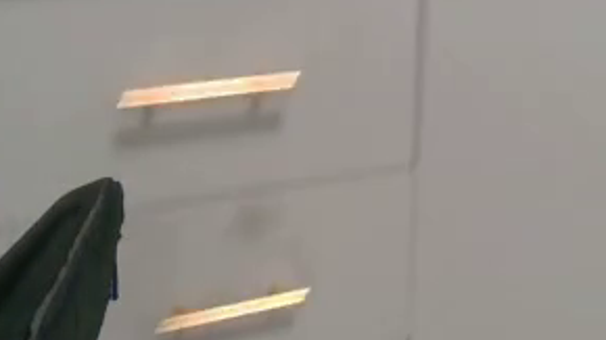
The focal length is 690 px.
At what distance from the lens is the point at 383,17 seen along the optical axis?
646mm

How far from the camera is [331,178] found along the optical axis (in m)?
0.701

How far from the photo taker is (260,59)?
0.620m

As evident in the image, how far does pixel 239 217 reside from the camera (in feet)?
2.242

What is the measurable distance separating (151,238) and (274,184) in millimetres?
130

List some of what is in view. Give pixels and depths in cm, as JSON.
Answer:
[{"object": "gold bar handle", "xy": [210, 92], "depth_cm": 61.2}]

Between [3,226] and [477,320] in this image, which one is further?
[477,320]

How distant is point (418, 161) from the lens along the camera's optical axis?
28.82 inches

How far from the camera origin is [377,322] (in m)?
0.810

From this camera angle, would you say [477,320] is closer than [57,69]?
No

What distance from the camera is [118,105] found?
59.2 cm

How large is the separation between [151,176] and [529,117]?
416 mm

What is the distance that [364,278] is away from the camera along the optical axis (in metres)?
0.773

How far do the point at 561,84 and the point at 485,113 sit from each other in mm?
97

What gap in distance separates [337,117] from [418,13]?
12.6 centimetres

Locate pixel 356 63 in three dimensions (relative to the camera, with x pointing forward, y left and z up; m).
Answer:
(0.656, -0.051, 0.101)

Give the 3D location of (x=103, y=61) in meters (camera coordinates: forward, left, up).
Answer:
(0.574, 0.162, 0.088)
